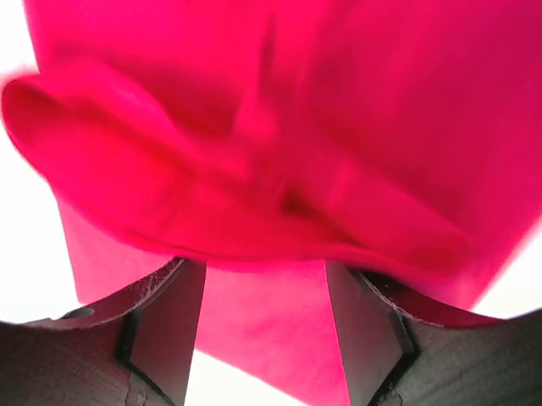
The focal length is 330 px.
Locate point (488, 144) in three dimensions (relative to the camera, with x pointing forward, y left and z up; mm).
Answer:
(119, -80, 22)

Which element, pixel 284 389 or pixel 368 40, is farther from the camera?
pixel 284 389

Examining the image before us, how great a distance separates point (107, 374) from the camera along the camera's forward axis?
2.36 inches

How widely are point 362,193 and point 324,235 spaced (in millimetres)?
24

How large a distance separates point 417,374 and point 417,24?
4.15 inches

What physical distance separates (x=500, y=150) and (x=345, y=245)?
0.218ft

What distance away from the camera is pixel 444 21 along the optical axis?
0.11m

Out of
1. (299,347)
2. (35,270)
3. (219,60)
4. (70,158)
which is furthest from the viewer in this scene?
(35,270)

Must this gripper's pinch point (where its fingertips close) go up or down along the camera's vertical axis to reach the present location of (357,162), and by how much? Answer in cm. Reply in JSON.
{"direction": "up", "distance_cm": 3.7}

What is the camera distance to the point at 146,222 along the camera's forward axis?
0.15 meters

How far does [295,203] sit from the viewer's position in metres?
0.14

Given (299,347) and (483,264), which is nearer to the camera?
(483,264)

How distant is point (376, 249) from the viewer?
13.9cm

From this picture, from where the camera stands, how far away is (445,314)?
70mm

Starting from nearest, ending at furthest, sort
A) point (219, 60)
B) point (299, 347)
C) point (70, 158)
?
1. point (219, 60)
2. point (70, 158)
3. point (299, 347)

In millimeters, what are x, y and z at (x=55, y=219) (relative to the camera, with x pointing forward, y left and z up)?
(230, 150, -11)

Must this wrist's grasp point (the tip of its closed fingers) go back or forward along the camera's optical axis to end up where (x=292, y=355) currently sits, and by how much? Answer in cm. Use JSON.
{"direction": "forward", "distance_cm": 4.6}

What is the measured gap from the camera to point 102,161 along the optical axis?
0.16 meters

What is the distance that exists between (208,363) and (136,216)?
16.7 cm

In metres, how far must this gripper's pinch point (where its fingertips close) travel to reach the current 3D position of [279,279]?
0.04

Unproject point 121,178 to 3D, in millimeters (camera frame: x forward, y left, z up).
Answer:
(156, 70, 12)

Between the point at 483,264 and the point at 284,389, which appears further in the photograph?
the point at 284,389

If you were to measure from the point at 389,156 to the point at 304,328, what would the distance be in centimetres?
10.7

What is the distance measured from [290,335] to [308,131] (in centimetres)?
11.8

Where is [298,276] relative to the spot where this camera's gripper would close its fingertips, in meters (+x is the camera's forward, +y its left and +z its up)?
(0.025, -0.017, -0.017)

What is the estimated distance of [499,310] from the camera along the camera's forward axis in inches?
6.16

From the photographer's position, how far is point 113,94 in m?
0.15
